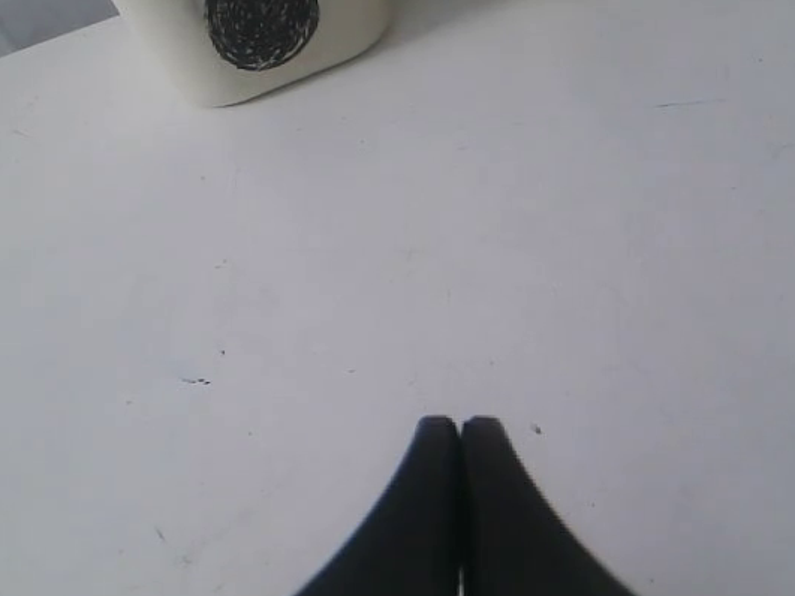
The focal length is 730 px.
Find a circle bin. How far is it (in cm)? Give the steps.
Position in the image: (265, 17)
Edges: (131, 26), (385, 26)
Size in pixels = 385 − 131 = 254 px
True size ≈ 15.5 cm
Depth = focal length × true size / size in pixels = 730 × 15.5 / 254 = 44.5 cm
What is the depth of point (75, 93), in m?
0.548
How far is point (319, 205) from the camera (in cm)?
38.8
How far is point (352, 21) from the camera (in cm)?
46.8
